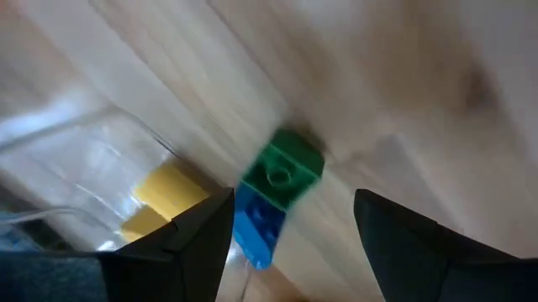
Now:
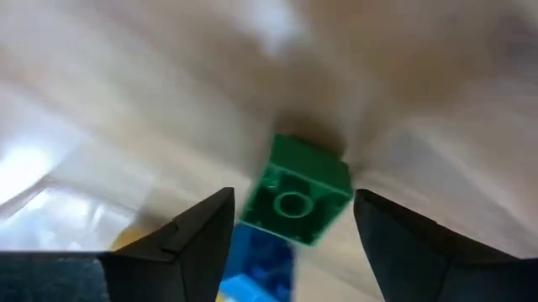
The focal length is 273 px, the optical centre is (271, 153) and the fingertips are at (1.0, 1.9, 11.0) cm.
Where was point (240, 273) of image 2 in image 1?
[244, 211]
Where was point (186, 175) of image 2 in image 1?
[217, 133]
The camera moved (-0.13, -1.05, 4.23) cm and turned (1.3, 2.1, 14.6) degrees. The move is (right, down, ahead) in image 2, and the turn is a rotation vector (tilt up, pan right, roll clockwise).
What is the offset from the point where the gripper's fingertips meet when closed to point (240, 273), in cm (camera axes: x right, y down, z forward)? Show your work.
Same point in image 1: (244, 211)
Lens distortion: small
Without the rotation = (244, 211) rotated by (-1.3, -2.1, -14.6) degrees = (250, 224)
Disparity in y = 224 - 273 = -49 px
Pixels from centre = 224 - 153 = 71 px
Depth = (focal length * move down - pixels from centre * move ahead) / disparity = (273 * (-1.05) - 71 * 4.23) / (-49) = (-286.65 - 300.33) / (-49) = -586.98 / (-49) = 12.0 cm
Right of the camera = (x - centre x) * depth / focal length = (240 - 271) * 12.0 / 273 = -1.4 cm
Down from the camera = (y - centre y) * depth / focal length = (273 - 153) * 12.0 / 273 = 5.3 cm
Offset = (right, down, depth) - fingertips = (-1.4, 5.3, 12.0) - (1.0, 1.9, 11.0) = (-2.4, 3.4, 1.0) cm
Between the fingers? no
